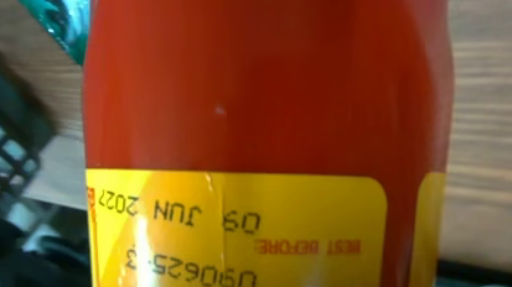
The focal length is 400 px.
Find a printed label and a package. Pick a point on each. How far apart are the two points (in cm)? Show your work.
Printed label: pixel (237, 255), depth ≈ 5.7 cm
Package: pixel (268, 61), depth ≈ 5.6 cm
Gap in the image plane ≈ 2.8 cm
Depth gap = 5.7 - 5.6 = 0.1 cm
Distance = √(gap in the image plane² + depth gap²) = √(2.8² + 0.1²) = 2.8 cm
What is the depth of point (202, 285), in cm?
5.7
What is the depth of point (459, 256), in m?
0.35
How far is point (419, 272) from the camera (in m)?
0.07
